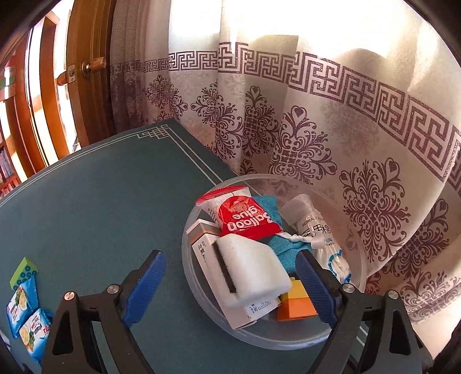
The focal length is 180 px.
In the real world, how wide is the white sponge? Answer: 5.3cm
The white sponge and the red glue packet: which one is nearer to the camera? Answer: The white sponge
